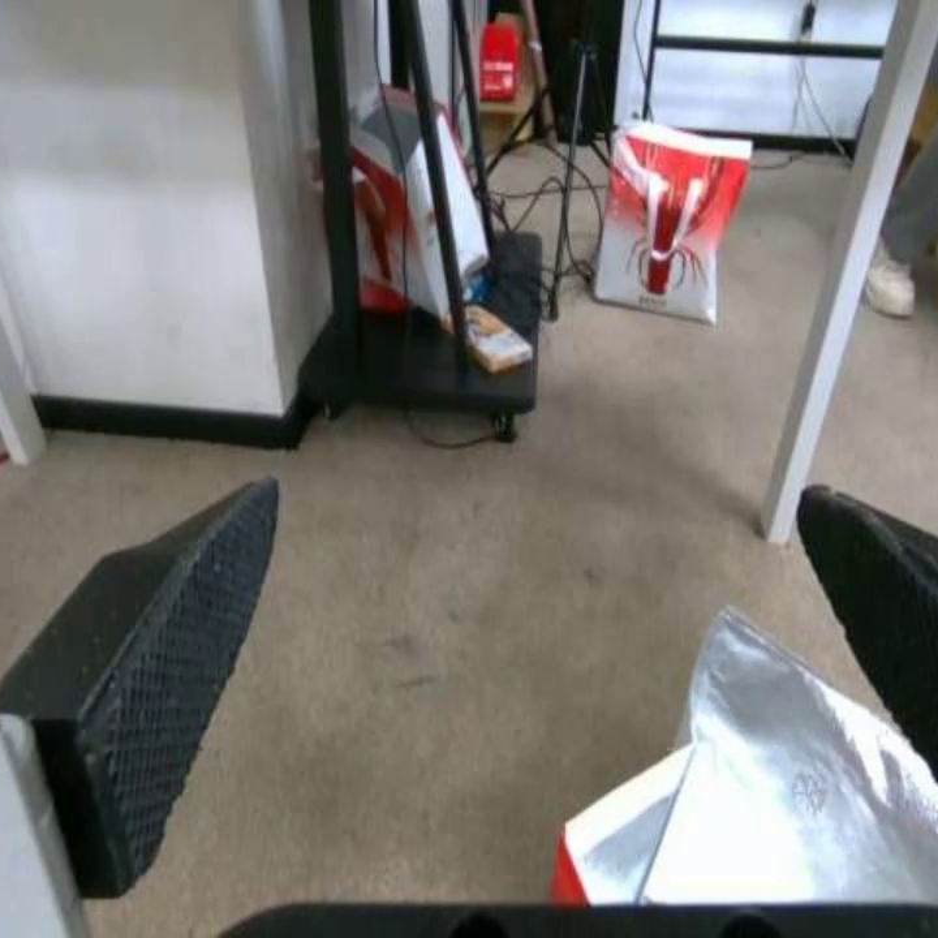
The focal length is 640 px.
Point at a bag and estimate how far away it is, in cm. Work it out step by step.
Position in the image: (676, 180)
Edge pixels: (607, 207), (723, 231)
Size in pixels = √((723 − 607)² + (231 − 207)²) = 118 px
Real size ≈ 25.9 cm
Distance = focal length × real size / size in pixels = 640 × 25.9 / 118 = 140.5 cm
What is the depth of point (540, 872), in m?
0.61
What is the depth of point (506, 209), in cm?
201.1
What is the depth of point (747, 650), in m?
0.41
